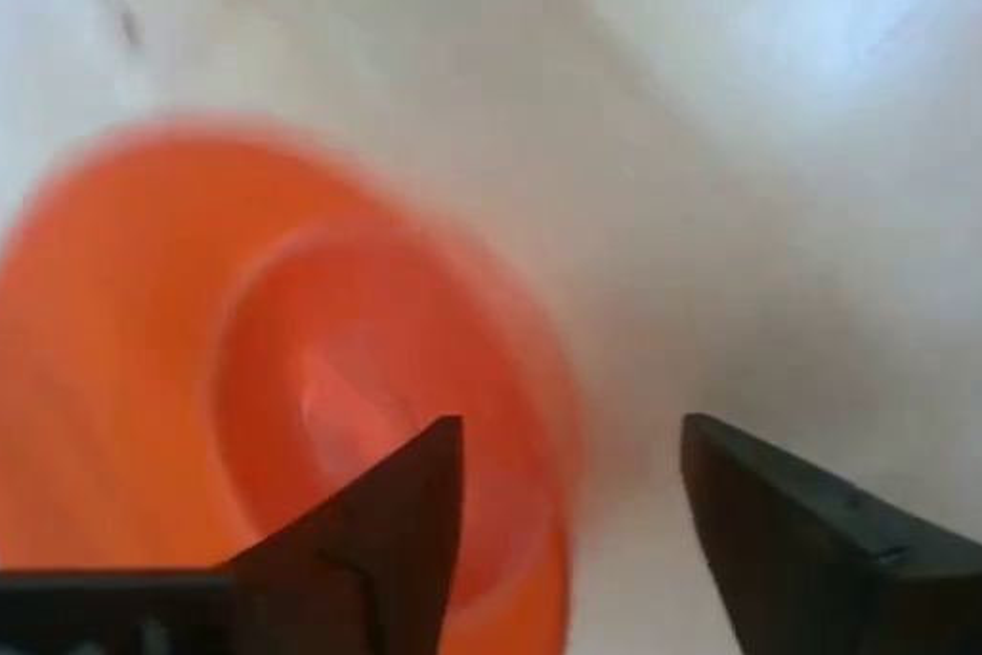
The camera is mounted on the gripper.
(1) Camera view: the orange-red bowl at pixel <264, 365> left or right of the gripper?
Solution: For the orange-red bowl at pixel <264, 365>, it's left.
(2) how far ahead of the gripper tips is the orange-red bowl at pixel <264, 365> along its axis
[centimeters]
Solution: About 3.5 cm.
